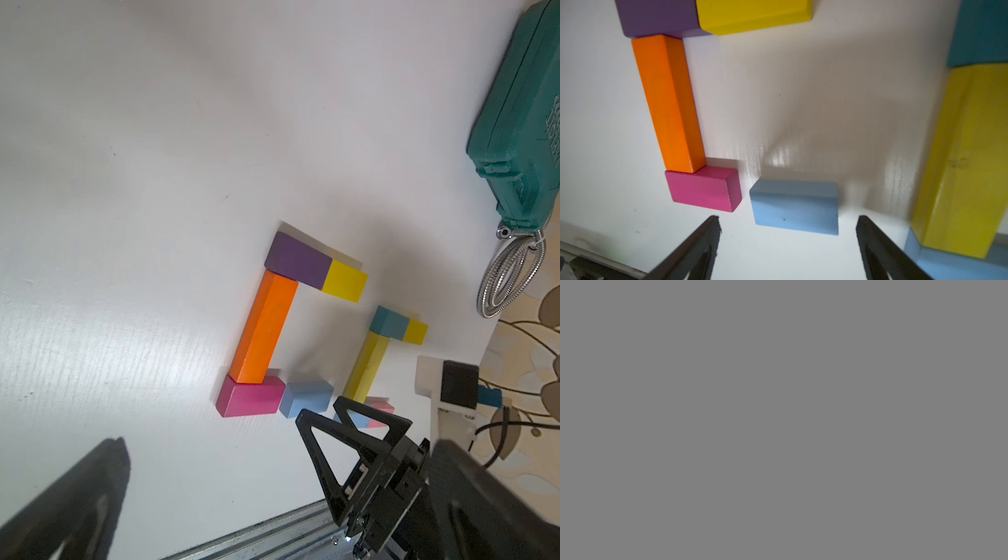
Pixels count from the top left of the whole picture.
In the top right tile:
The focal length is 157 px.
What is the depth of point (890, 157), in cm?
9.5
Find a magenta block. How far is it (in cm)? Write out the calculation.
Position in the image: (703, 189)
Opposite edges: (668, 184), (741, 191)
Size in the image = sqrt((741 - 668)^2 + (191 - 184)^2) = 73 px
Real size ≈ 6.3 cm
Distance from the camera = focal length * real size / size in the image = 157 * 6.3 / 73 = 13.5 cm
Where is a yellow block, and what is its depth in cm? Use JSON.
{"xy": [753, 15], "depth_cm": 8.1}
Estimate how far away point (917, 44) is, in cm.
7.8
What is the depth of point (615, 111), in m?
0.143
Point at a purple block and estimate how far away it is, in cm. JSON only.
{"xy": [657, 17], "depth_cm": 9.6}
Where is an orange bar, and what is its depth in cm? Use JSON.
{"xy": [669, 102], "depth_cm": 10.9}
